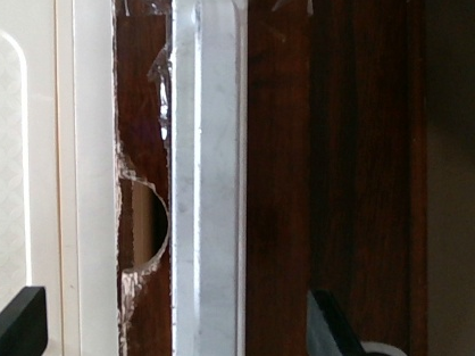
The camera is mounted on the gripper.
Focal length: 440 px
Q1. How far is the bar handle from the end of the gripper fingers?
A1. 1.6 inches

